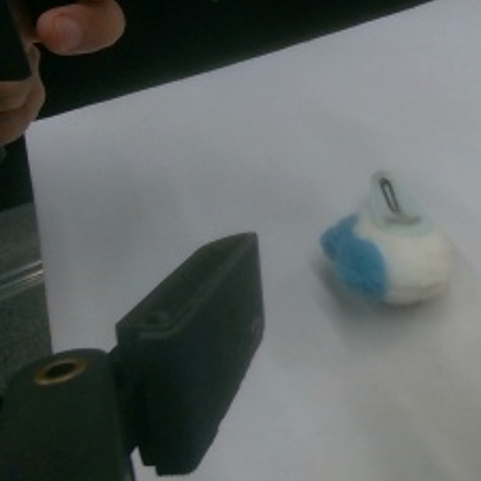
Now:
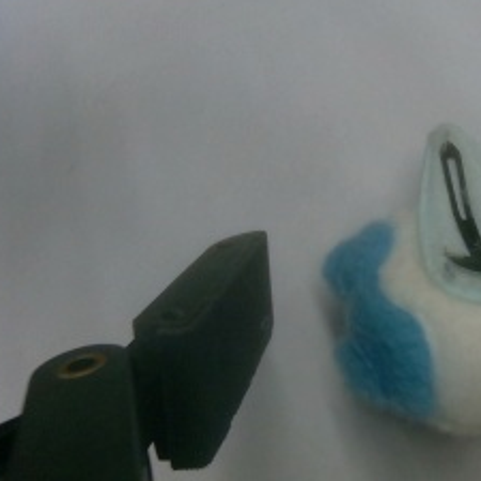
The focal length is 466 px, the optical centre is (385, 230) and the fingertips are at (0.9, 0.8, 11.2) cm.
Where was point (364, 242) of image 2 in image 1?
[342, 222]
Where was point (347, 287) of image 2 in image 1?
[336, 241]
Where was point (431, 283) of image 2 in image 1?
[379, 229]
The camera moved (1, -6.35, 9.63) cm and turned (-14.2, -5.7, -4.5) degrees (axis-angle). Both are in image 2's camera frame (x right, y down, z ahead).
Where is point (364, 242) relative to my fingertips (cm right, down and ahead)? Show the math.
Same point in image 1: (342, 222)
Lens distortion: small
With the camera's turn undone = (342, 222) rotated by (14.2, 5.7, 4.5) degrees = (393, 102)
Disparity in y = 102 - 242 = -140 px
Pixels from centre = 102 - 230 = -128 px
Depth = (focal length × move down - pixels from centre × move ahead) / disparity = (466 × (-6.35) - (-128) × 9.63) / (-140) = (-2959.1 - (-1232.64)) / (-140) = -1726.46 / (-140) = 12.3 cm
Right of the camera = (x - centre x) × depth / focal length = (364 - 385) × 12.3 / 466 = -0.6 cm
Down from the camera = (y - centre y) × depth / focal length = (242 - 230) × 12.3 / 466 = 0.3 cm
From the fingertips = (right, down, depth) - fingertips = (-0.6, 0.3, 12.3) - (0.9, 0.8, 11.2) = (-1.5, -0.5, 1.1) cm
Between the fingers? maybe
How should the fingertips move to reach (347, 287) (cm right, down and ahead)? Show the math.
Same point in image 1: (336, 241)
Lens distortion: small
With the camera's turn undone = (336, 241) rotated by (14.2, 5.7, 4.5) degrees = (386, 122)
Disparity in y = 122 - 287 = -165 px
Pixels from centre = 122 - 230 = -108 px
Depth = (focal length × move down - pixels from centre × move ahead) / disparity = (466 × (-6.35) - (-108) × 9.63) / (-165) = (-2959.1 - (-1040.04)) / (-165) = -1919.06 / (-165) = 11.6 cm
Right of the camera = (x - centre x) × depth / focal length = (347 - 385) × 11.6 / 466 = -0.9 cm
Down from the camera = (y - centre y) × depth / focal length = (287 - 230) × 11.6 / 466 = 1.4 cm
From the fingertips = (right, down, depth) - fingertips = (-0.9, 1.4, 11.6) - (0.9, 0.8, 11.2) = (-1.8, 0.6, 0.4) cm
Between the fingers? yes
